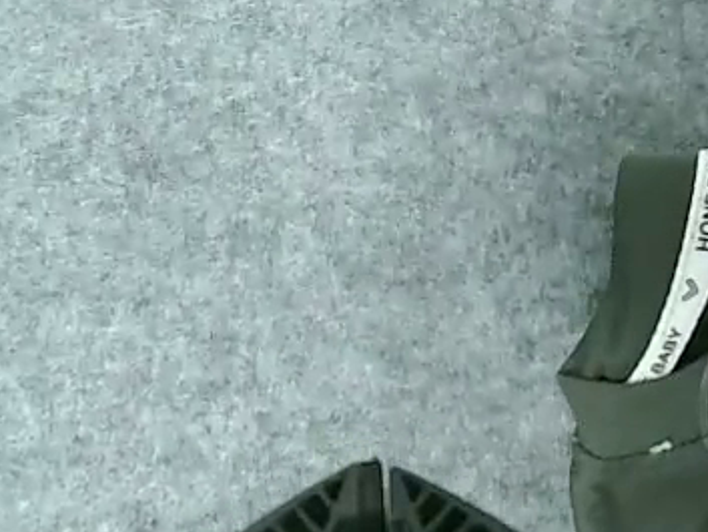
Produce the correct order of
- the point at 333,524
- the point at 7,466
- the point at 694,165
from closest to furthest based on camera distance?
the point at 333,524
the point at 694,165
the point at 7,466

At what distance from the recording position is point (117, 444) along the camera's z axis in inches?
9.89

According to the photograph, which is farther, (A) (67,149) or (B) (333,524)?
(A) (67,149)

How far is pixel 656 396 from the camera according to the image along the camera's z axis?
221 mm

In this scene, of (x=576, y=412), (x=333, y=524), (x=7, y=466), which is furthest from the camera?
(x=7, y=466)

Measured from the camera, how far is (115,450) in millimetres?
251

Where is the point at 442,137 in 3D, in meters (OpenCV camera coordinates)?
(0.024, -0.034, 0.243)

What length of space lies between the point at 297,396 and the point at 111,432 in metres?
0.052

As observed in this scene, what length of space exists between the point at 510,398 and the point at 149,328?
0.100m

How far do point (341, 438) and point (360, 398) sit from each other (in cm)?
1.2

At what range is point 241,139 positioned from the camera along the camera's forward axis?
25.2 cm

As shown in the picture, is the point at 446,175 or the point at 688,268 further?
the point at 446,175

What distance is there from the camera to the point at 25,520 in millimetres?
253

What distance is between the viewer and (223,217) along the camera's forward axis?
251 millimetres

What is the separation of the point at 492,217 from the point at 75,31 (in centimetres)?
12.4

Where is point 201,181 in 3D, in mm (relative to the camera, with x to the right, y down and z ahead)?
(-41, -23, 253)

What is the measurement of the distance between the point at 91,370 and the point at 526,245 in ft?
0.404

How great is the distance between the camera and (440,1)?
0.246 m

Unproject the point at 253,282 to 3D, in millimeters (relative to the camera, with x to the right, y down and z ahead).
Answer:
(-27, 4, 249)

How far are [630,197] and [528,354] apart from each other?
0.049 m

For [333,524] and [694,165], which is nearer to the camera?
[333,524]

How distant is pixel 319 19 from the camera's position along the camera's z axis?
25.1 cm

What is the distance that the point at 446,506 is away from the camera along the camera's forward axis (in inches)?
4.69
